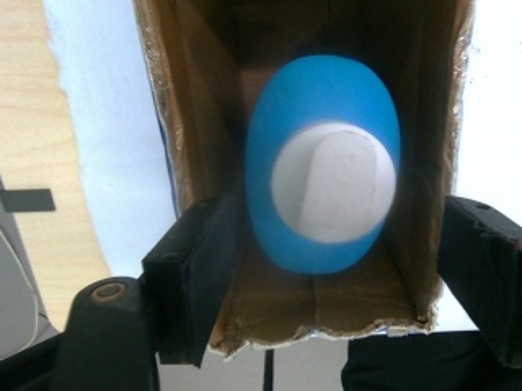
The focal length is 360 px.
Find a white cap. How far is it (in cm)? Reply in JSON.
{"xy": [333, 170], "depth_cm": 8.4}
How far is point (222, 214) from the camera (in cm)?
9.5
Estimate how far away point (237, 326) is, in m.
0.141
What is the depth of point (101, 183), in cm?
29.5
